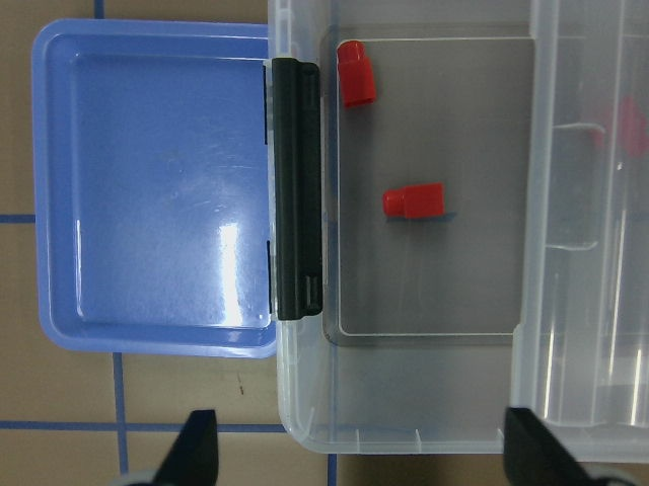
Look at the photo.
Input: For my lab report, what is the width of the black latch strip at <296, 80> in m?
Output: 0.031 metres
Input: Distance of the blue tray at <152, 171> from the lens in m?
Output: 0.491 metres
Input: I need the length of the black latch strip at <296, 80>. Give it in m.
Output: 0.175 metres
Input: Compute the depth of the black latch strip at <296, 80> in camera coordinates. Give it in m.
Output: 0.312 metres
